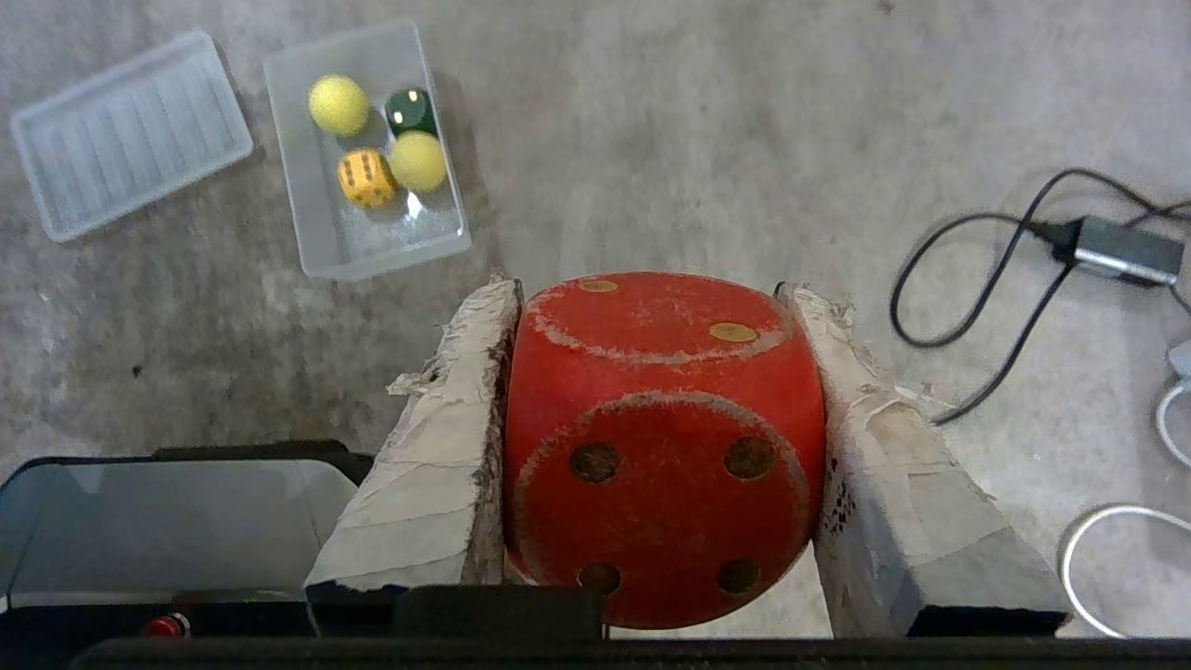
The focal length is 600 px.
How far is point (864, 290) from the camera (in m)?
0.675
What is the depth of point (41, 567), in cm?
43.1
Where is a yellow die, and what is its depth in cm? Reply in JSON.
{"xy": [366, 182], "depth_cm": 66.9}
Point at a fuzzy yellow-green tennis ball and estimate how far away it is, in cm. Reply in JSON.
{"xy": [337, 94], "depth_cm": 67.9}
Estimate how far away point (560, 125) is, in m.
0.722
